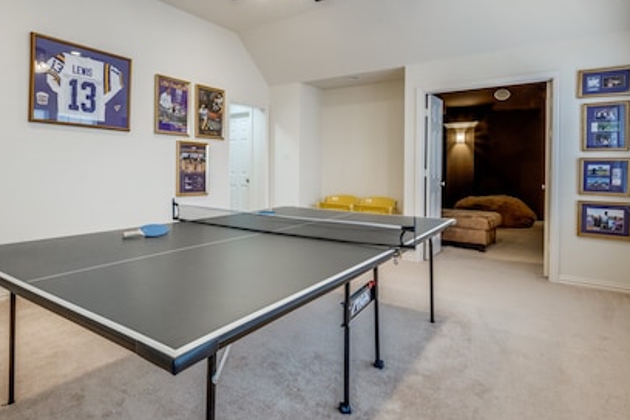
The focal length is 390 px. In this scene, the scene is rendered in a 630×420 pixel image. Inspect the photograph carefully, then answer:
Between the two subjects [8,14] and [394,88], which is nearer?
[8,14]

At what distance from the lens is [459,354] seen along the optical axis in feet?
9.16

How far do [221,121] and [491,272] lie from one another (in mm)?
3811

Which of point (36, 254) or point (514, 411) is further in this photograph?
point (514, 411)

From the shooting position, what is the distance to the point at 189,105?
4.71 m

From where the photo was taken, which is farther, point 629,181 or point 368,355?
point 629,181

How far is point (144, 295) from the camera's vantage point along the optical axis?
1.22 meters

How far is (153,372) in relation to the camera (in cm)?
222

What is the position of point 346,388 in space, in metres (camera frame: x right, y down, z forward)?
(0.12, 0.86, 2.05)

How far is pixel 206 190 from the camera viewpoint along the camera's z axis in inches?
200

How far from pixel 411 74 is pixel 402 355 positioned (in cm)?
378

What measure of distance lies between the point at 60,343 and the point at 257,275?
73.8 inches

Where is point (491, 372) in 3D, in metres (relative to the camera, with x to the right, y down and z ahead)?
(0.98, 0.92, 2.59)

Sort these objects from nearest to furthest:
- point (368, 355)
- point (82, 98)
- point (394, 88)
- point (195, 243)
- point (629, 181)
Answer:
point (195, 243) < point (368, 355) < point (82, 98) < point (629, 181) < point (394, 88)

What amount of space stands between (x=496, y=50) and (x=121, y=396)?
4987 millimetres

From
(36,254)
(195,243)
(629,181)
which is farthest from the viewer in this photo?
(629,181)

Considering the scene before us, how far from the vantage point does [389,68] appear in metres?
5.40

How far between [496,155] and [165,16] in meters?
8.36

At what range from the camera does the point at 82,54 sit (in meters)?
3.41

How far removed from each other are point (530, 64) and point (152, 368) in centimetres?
477

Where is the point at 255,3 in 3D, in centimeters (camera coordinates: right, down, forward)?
(-74, -249, 440)

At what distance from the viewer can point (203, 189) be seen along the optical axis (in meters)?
5.01

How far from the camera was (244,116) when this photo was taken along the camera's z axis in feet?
20.9
